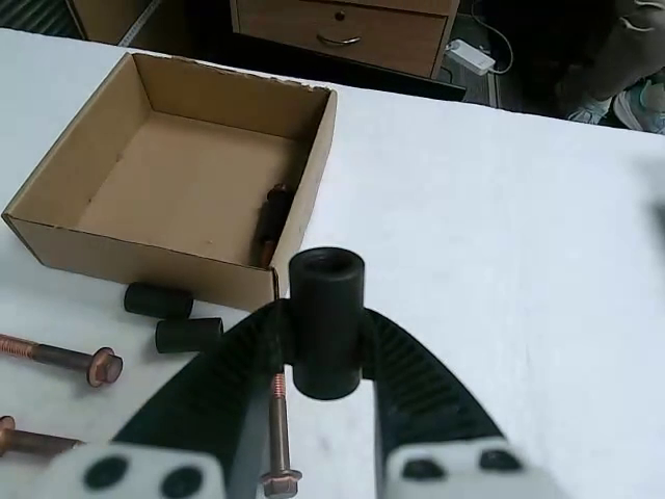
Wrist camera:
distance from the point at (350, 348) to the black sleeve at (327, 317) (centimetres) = 1.4
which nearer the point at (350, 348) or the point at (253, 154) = point at (350, 348)
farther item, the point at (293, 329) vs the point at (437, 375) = point at (293, 329)
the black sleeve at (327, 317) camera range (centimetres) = 11.9
